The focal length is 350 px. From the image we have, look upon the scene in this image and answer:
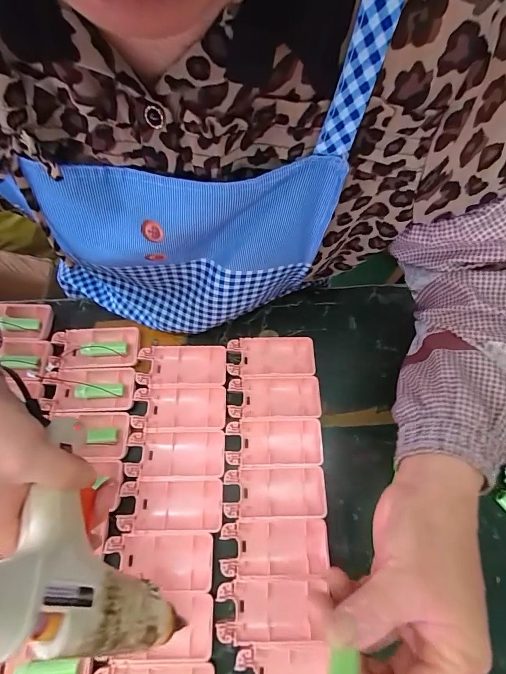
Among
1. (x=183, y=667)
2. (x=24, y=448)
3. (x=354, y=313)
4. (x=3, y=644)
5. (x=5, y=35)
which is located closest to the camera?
(x=5, y=35)

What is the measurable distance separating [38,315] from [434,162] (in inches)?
16.14

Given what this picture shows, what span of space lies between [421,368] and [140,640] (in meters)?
0.275

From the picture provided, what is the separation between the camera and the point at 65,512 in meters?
0.230

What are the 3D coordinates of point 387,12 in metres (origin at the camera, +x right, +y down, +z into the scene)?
(0.065, -0.157, 0.167)

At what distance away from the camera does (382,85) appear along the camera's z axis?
7.67 inches

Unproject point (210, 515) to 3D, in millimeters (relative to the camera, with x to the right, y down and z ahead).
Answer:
(-39, 164, 320)

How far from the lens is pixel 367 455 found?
1.147 ft

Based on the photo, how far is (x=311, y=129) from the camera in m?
0.209

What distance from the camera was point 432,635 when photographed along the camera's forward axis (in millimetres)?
176

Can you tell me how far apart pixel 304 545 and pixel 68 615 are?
0.630 ft

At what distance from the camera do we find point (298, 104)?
0.195 metres

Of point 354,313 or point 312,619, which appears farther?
point 354,313

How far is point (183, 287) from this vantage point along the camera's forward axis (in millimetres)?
346

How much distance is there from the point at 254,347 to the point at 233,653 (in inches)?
10.72

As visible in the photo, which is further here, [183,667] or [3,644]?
[183,667]

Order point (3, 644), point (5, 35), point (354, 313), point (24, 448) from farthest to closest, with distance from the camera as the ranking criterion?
point (354, 313)
point (24, 448)
point (3, 644)
point (5, 35)

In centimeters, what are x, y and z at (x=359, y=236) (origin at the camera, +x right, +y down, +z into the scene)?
(9.6, -9.1, 31.2)

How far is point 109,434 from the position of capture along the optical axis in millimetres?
341

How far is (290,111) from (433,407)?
0.690 feet

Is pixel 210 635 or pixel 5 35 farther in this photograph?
pixel 210 635

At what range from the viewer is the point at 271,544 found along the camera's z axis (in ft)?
1.044

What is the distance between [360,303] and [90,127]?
0.327 metres
